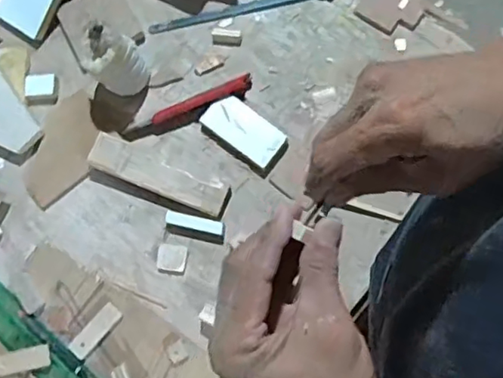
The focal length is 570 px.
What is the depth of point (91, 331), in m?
0.655
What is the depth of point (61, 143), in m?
0.726
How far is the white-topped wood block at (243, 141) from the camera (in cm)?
71.1
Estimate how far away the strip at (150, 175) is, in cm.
70.0
